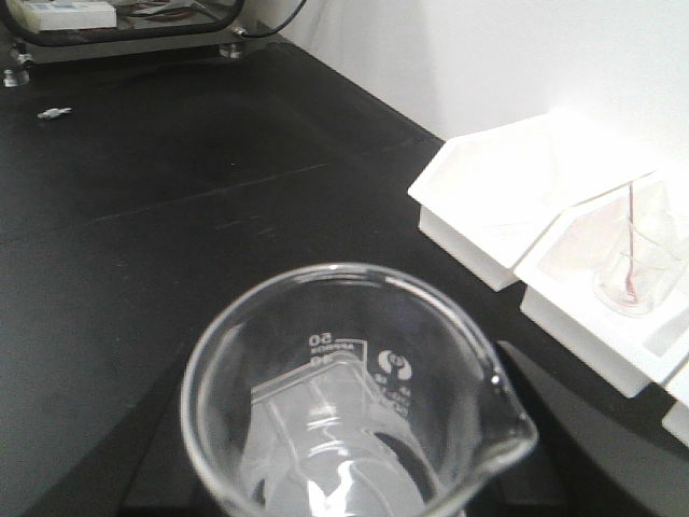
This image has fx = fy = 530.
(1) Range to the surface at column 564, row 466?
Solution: About 8.3 cm.
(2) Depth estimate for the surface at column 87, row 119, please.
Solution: About 78.6 cm.
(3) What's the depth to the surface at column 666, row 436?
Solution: About 47.4 cm.
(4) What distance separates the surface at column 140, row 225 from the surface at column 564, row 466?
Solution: About 60.0 cm.
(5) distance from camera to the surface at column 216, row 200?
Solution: About 67.4 cm.
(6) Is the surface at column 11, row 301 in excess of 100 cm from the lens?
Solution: No.
